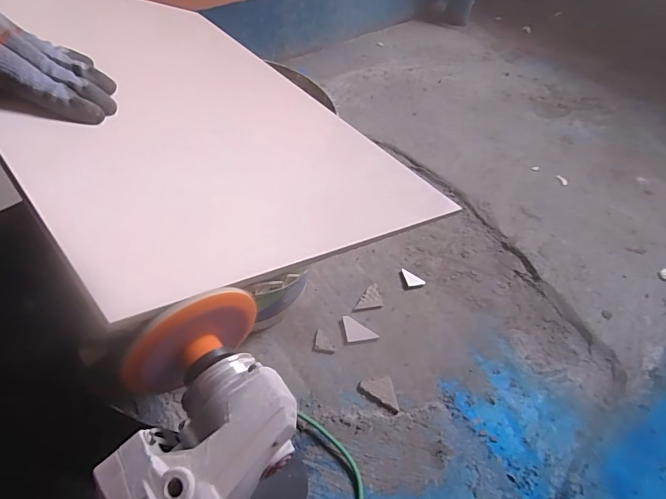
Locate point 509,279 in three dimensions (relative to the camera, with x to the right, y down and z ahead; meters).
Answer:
(0.358, 0.061, 0.887)

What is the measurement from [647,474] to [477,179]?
2.110 ft

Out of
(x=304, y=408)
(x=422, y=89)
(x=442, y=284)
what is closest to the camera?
(x=304, y=408)

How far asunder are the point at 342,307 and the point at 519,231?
1.450ft

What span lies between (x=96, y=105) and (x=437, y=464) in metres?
0.640

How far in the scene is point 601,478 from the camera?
0.657 metres

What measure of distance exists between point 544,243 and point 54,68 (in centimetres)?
91.9

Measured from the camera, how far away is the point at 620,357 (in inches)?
30.79

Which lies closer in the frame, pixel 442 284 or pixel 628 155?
pixel 442 284

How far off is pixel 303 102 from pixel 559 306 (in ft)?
2.083

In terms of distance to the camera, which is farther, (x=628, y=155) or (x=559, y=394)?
(x=628, y=155)

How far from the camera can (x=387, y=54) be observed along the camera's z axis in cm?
138.8

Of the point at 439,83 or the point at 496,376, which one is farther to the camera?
the point at 439,83

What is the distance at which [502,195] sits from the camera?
3.340 feet

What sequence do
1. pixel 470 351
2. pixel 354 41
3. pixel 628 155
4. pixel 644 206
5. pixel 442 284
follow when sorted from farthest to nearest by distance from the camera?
pixel 354 41 > pixel 628 155 > pixel 644 206 > pixel 442 284 > pixel 470 351

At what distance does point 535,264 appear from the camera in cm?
90.1

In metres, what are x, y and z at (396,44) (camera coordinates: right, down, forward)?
(0.211, -0.690, 1.428)

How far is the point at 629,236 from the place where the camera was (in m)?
0.957

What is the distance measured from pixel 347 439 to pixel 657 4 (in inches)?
67.70

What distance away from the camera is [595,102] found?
126.9 centimetres

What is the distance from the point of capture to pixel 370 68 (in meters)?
1.326

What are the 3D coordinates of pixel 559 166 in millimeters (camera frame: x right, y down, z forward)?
(570, -211, 1092)

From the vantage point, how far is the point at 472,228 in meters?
0.963
